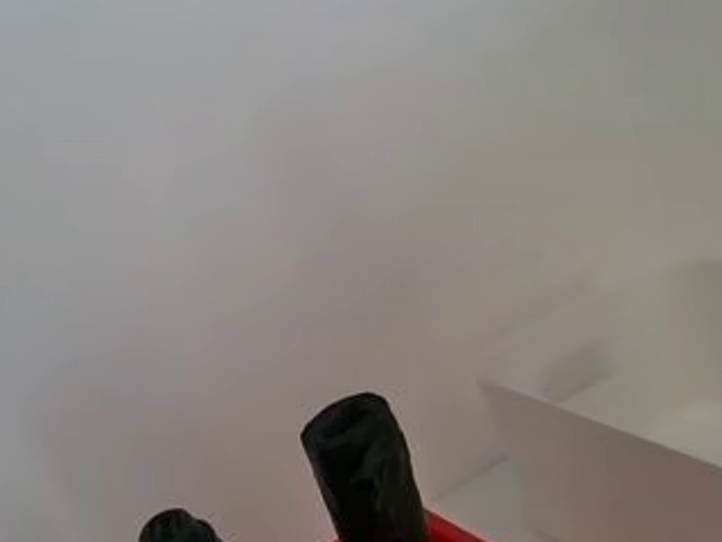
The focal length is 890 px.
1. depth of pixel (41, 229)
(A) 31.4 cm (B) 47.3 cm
(B)
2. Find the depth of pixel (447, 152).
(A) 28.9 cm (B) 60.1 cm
(B)
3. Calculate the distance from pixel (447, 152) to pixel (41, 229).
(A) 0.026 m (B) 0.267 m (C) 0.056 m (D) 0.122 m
(B)
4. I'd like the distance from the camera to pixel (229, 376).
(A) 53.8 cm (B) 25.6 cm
(A)
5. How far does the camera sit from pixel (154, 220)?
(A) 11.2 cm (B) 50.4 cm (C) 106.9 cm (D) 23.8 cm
(B)
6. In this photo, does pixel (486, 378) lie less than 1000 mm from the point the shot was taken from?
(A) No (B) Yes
(B)
